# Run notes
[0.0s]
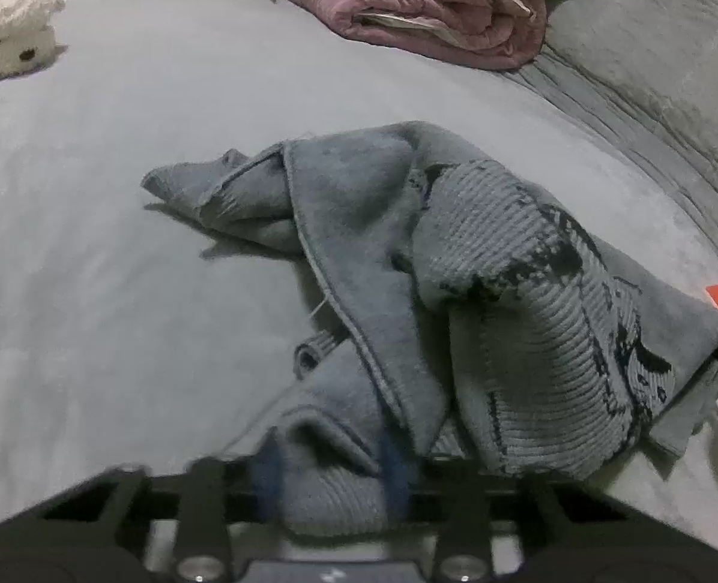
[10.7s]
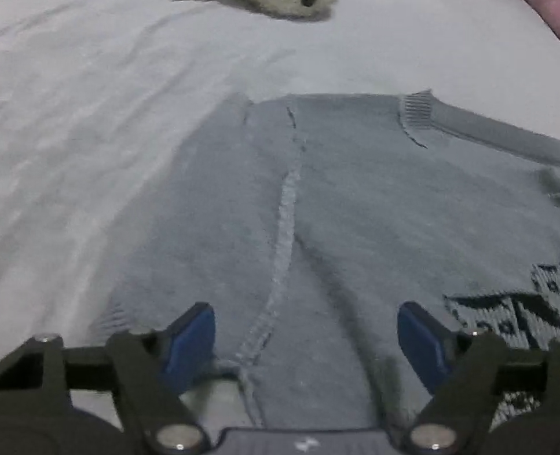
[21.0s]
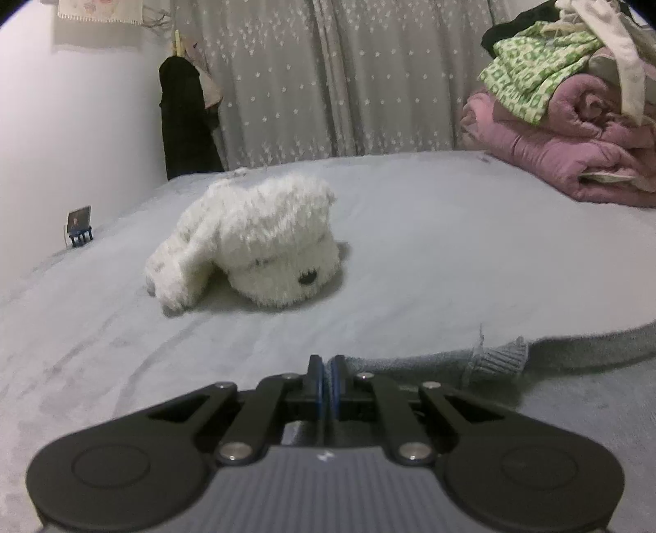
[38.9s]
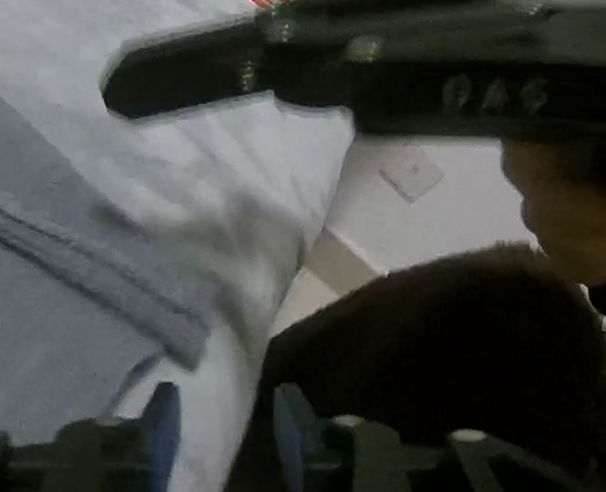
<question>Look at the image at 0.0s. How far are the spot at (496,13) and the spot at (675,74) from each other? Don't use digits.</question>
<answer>four hundred twenty millimetres</answer>
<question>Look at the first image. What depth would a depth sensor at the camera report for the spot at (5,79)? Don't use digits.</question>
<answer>three hundred three millimetres</answer>
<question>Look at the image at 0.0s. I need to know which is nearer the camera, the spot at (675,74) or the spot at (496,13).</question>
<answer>the spot at (675,74)</answer>
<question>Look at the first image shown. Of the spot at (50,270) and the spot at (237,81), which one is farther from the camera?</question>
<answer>the spot at (237,81)</answer>
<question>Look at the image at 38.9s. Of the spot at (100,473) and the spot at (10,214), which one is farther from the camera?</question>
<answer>the spot at (10,214)</answer>
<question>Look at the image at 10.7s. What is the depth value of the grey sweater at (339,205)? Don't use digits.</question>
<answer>two hundred forty-nine millimetres</answer>
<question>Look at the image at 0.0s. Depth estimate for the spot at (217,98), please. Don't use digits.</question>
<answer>three hundred forty-four millimetres</answer>
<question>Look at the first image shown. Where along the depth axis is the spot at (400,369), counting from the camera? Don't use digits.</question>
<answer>one hundred thirty-seven millimetres</answer>
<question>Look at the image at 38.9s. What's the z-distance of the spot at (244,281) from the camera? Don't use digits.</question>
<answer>two hundred three millimetres</answer>
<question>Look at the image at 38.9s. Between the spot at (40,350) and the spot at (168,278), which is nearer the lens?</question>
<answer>the spot at (40,350)</answer>
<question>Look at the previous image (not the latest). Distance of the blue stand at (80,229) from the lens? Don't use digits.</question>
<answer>six hundred ninety-eight millimetres</answer>
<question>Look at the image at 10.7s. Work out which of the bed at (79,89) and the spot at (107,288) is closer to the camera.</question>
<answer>the spot at (107,288)</answer>
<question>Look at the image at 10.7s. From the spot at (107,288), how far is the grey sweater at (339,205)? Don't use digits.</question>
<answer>one hundred thirty-six millimetres</answer>
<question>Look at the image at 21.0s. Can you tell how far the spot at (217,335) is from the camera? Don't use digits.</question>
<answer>two hundred fifty-eight millimetres</answer>
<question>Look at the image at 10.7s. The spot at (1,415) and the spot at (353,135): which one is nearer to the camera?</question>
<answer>the spot at (1,415)</answer>
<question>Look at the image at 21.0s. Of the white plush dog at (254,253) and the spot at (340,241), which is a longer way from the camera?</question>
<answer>the spot at (340,241)</answer>
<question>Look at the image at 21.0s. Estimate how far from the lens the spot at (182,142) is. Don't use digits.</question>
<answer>one thousand seven hundred fifty millimetres</answer>
